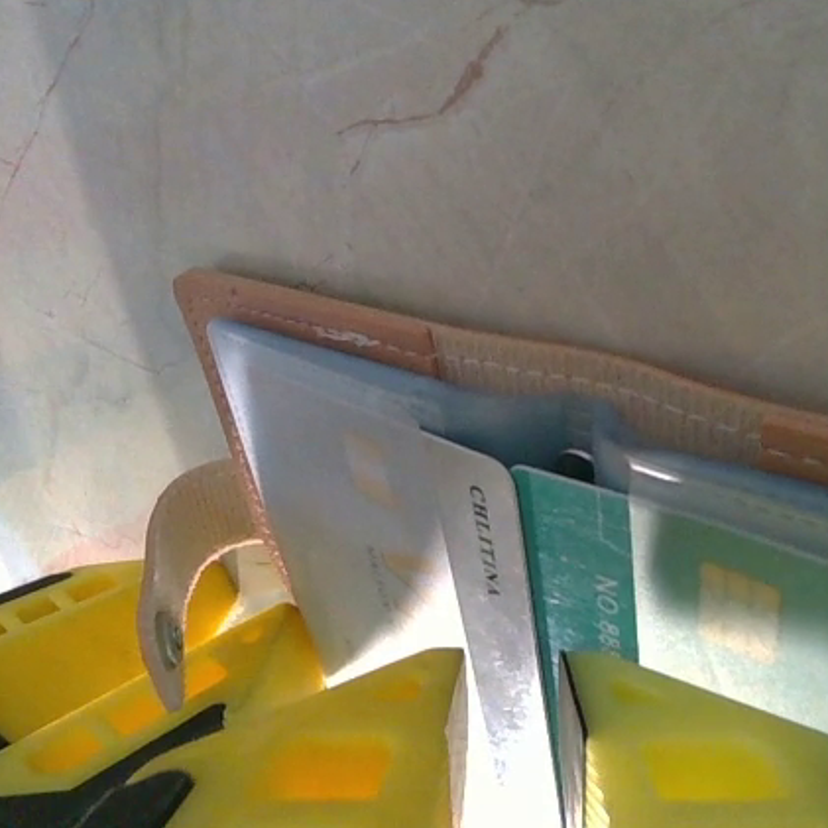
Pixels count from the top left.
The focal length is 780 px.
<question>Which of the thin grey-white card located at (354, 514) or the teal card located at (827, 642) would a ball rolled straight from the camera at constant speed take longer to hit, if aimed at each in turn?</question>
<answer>the thin grey-white card</answer>
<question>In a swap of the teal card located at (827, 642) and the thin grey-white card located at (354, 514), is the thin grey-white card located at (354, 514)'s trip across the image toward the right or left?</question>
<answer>right</answer>
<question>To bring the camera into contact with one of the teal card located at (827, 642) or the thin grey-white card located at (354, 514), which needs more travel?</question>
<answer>the thin grey-white card</answer>
